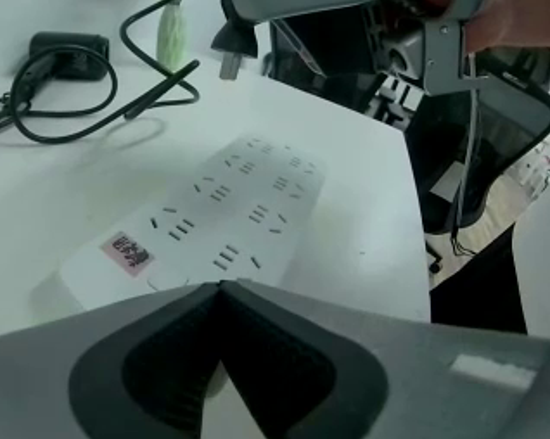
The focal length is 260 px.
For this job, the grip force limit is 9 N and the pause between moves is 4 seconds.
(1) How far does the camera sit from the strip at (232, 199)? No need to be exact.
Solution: Somewhere near 18cm.
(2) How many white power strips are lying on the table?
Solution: One
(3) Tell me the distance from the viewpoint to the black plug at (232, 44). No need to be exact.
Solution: About 12cm.
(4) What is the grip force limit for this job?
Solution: 9 N
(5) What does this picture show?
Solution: A gripper's dark fingers are in front of a white table with a white multi-socket power strip and a black cable on it, with another piece of equipment and a black chair behind.
